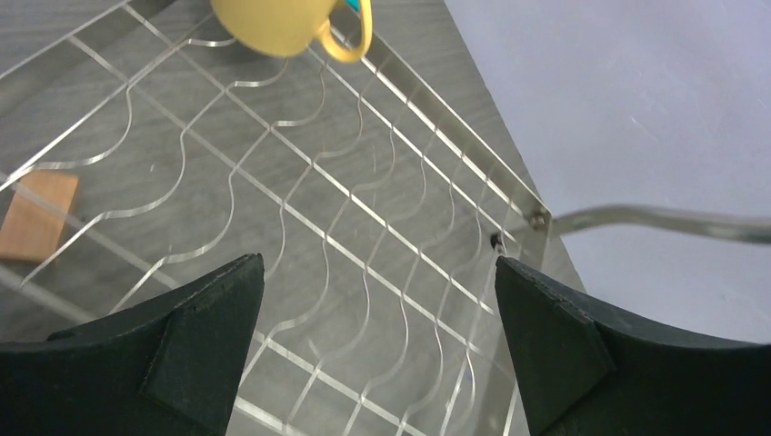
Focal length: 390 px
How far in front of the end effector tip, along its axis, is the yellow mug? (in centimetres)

19.8 cm.

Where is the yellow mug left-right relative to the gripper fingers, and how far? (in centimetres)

7.3 cm to the left.

